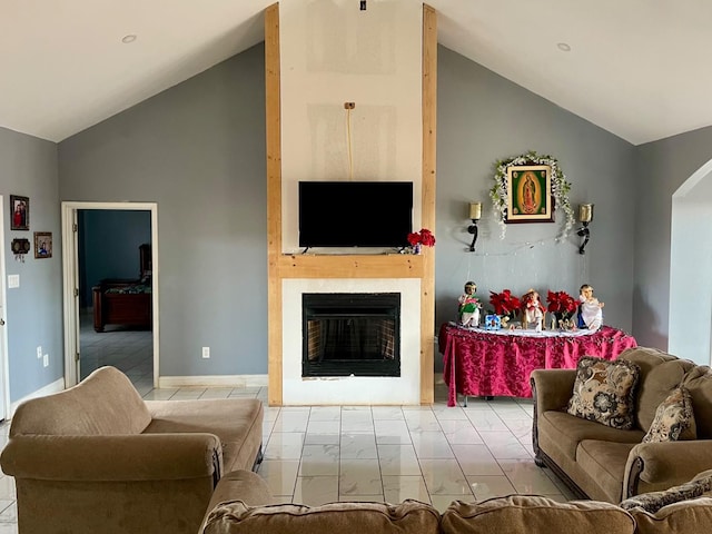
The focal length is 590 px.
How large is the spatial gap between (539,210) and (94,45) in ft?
14.3

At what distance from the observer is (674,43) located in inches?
155

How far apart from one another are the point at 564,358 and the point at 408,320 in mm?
1447

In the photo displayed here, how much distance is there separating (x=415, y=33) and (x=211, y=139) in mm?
2308

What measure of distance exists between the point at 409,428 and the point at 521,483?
4.15 ft

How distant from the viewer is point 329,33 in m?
5.41

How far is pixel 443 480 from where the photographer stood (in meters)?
3.84

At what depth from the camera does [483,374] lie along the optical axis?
540 cm

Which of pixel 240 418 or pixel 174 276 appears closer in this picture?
pixel 240 418

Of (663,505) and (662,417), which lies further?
(662,417)

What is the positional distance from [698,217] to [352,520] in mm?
5416

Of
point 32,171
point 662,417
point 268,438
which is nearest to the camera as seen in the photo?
point 662,417

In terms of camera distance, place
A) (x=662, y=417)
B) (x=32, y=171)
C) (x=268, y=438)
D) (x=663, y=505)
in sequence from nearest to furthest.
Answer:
(x=663, y=505) → (x=662, y=417) → (x=268, y=438) → (x=32, y=171)

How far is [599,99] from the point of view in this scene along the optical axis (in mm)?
5500

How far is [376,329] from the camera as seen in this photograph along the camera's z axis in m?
5.62

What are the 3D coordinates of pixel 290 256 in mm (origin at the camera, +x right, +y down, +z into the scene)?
(-604, -98, 5449)

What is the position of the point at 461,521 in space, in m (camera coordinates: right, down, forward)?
(0.27, 0.66, 1.52)

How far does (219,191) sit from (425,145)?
7.20 feet

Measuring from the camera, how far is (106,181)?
6082 mm

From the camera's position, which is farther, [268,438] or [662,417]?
[268,438]

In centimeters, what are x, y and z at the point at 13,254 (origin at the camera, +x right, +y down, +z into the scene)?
(-301, -11, 516)

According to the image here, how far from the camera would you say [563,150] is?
245 inches

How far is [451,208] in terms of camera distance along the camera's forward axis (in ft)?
20.4
